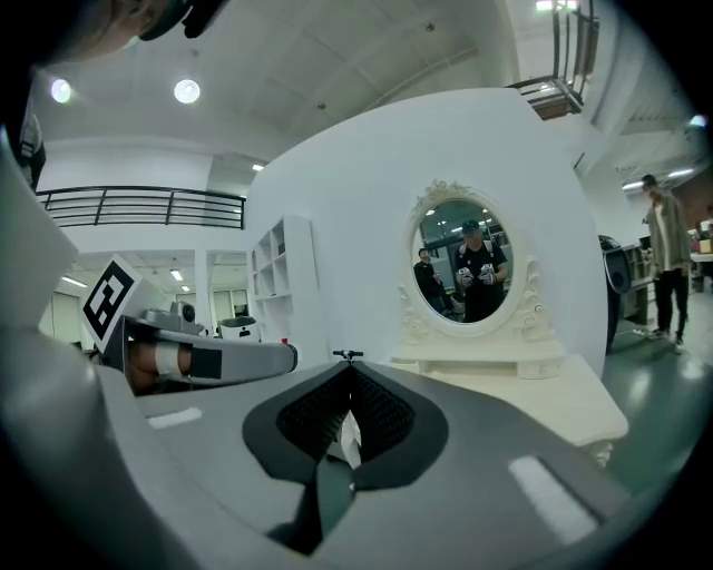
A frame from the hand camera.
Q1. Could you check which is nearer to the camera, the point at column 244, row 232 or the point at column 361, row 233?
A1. point at column 361, row 233

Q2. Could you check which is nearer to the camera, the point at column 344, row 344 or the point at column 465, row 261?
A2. point at column 465, row 261

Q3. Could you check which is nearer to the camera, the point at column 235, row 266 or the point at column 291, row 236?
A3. point at column 291, row 236

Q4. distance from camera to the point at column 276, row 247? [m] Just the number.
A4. 1.37

